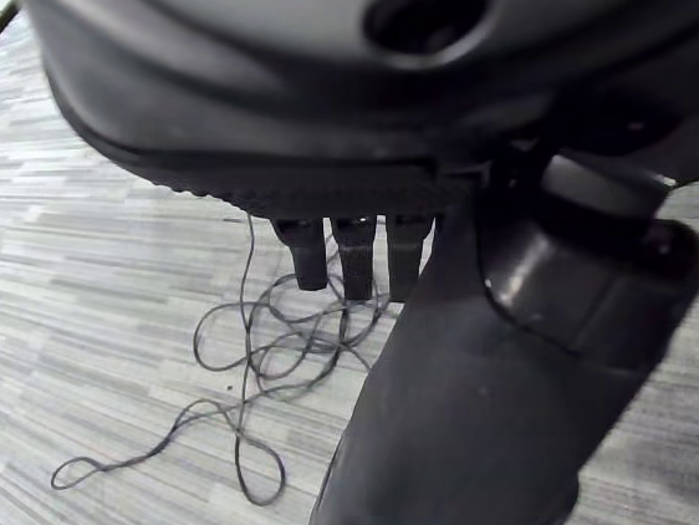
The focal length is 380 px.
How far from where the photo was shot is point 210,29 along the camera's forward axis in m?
0.050

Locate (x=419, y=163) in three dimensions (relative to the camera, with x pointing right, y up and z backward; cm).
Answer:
(1.3, 1.8, -6.8)

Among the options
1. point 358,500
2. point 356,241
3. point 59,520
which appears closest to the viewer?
point 358,500

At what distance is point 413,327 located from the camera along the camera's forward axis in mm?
102

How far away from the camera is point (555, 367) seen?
7.4 cm

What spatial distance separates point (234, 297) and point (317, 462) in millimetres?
365

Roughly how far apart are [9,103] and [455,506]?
2.101m

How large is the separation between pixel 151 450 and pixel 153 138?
2.663ft

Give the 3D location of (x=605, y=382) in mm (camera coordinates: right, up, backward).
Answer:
(53, -25, -73)

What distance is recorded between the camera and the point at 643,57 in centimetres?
5.4

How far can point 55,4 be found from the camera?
5.0cm

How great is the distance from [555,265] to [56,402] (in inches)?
41.56

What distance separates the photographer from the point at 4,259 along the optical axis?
3.689ft

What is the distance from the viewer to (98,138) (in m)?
0.068

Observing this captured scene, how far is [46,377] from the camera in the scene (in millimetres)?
883

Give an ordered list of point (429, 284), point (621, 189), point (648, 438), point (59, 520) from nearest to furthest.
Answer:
point (621, 189) → point (429, 284) → point (648, 438) → point (59, 520)

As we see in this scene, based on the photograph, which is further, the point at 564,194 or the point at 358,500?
the point at 358,500

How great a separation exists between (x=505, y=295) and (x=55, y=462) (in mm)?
1007

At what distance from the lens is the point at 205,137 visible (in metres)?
0.064

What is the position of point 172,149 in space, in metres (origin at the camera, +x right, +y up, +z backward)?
(-0.029, 0.019, -0.066)

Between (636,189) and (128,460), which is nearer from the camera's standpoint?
(636,189)

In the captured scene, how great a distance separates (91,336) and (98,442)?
240 millimetres
